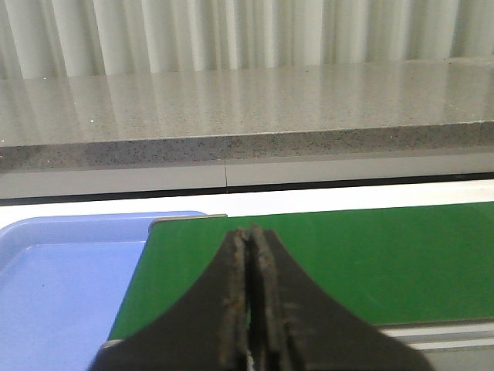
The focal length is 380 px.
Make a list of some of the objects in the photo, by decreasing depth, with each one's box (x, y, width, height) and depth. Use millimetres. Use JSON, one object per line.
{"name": "blue plastic tray", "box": [0, 211, 201, 160], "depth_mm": 409}
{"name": "green board", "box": [110, 203, 384, 136], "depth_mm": 305}

